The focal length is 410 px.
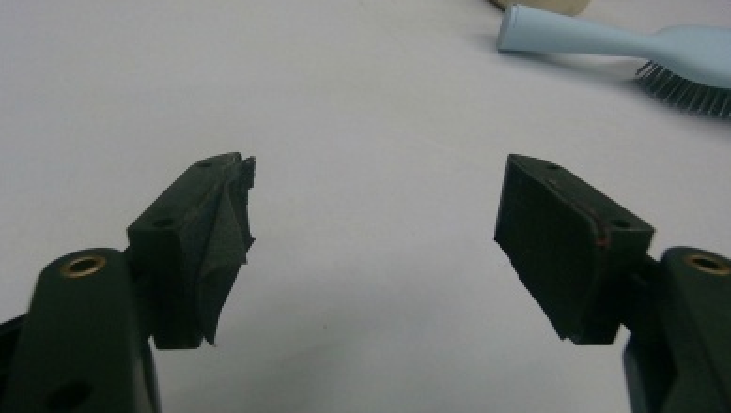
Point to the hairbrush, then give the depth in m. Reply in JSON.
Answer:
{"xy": [632, 45], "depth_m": 0.283}

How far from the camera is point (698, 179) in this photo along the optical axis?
23.9 centimetres

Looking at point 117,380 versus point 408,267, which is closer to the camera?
point 117,380

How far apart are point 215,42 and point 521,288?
0.689ft

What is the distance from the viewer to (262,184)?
16.9cm

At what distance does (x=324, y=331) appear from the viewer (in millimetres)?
133

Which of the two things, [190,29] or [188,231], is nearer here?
[188,231]

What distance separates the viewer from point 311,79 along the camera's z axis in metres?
0.229

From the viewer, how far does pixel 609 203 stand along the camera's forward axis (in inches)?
3.27

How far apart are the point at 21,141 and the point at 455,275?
0.181m

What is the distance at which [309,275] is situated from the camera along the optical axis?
145 mm

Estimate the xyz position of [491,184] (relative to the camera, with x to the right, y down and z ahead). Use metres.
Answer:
(0.061, -0.010, 0.199)

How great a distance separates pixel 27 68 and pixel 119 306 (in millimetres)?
195

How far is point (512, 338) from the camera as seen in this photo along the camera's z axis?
0.477ft

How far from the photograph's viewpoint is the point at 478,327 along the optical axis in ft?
0.477

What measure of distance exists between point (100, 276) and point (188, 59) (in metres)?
0.185

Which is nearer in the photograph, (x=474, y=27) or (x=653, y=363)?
(x=653, y=363)

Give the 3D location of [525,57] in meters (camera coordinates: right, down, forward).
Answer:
(0.117, -0.110, 0.303)
